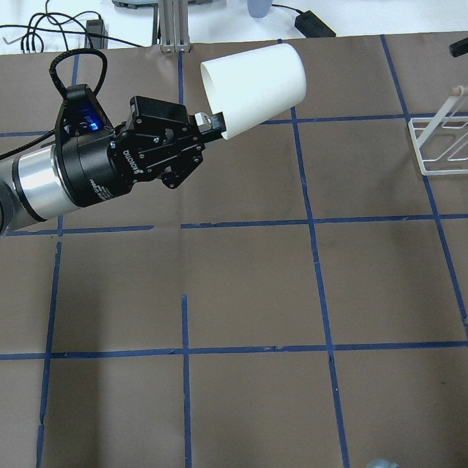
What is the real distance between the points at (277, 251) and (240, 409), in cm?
29.0
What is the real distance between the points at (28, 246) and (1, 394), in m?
0.274
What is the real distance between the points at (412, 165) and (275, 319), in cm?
42.9
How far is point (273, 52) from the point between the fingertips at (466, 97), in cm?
18.1
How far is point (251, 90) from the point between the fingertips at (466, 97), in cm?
19.7
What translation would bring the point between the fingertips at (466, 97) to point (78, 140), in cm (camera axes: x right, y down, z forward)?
-36.4, 2.8, 5.3
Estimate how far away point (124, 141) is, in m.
0.451
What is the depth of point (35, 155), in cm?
47.5
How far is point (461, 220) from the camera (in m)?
0.862
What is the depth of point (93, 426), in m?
0.743
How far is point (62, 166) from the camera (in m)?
0.465
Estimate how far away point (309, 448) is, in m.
0.712
